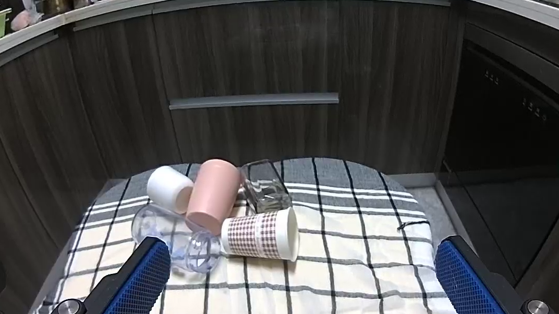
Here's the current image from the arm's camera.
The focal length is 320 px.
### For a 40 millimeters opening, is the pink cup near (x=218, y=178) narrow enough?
no

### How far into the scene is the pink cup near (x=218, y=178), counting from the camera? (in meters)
Roughly 0.477 meters from the viewpoint.

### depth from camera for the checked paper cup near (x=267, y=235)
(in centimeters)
Roughly 39.1 centimeters from the viewpoint.

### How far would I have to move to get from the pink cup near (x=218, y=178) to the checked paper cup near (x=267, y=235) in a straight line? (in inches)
Around 5.3 inches, point to point.

